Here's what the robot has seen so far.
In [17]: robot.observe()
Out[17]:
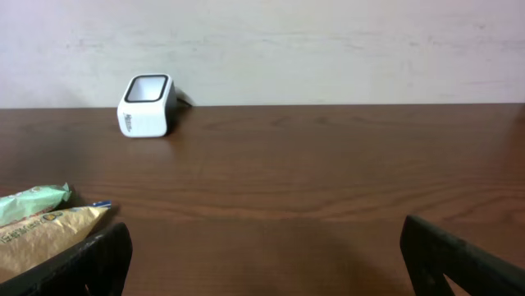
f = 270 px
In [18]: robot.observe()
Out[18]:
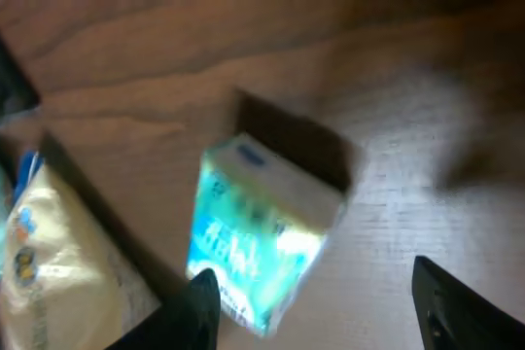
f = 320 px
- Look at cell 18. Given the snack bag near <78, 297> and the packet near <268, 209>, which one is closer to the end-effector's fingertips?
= packet
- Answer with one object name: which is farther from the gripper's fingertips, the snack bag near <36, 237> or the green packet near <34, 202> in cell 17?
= green packet
